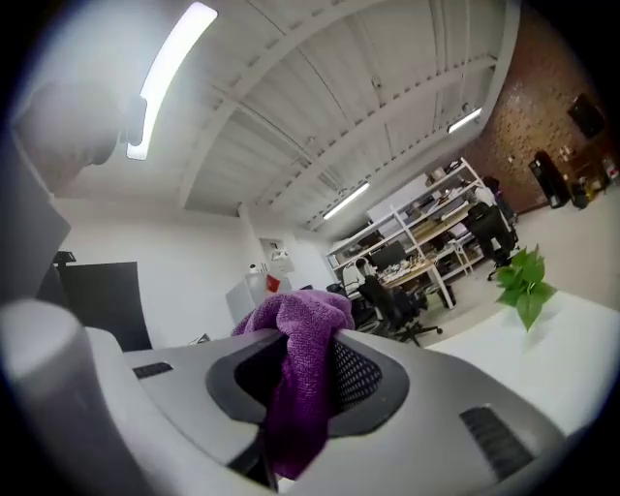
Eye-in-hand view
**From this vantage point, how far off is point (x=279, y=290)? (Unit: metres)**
1.40 m

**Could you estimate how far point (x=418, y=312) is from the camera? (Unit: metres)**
1.27 m

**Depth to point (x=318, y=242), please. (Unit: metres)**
3.92 m

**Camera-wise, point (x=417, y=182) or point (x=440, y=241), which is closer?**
point (x=440, y=241)

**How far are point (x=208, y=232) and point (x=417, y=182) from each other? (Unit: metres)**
5.34 m

